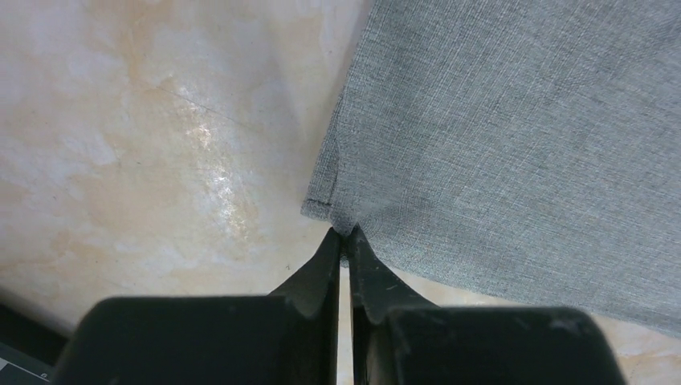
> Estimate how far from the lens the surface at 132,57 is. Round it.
13 cm
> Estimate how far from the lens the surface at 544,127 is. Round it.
13 cm
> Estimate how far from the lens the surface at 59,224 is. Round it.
17 cm
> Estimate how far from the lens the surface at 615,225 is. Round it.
15 cm
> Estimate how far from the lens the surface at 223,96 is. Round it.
14 cm
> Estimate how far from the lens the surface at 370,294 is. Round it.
8 cm
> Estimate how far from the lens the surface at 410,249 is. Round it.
15 cm
